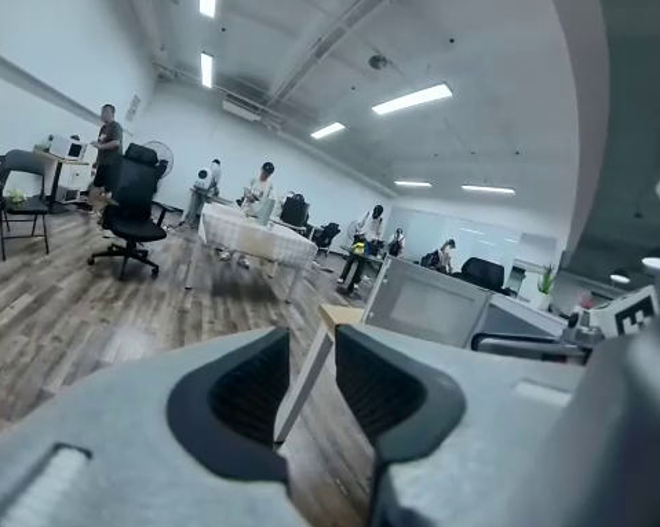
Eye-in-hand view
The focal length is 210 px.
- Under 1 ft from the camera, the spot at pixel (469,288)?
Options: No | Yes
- No
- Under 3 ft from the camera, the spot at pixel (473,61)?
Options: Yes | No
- No
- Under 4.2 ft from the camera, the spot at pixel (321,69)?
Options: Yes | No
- No
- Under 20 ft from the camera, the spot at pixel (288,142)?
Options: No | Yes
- Yes
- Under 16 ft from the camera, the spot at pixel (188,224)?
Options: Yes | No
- Yes
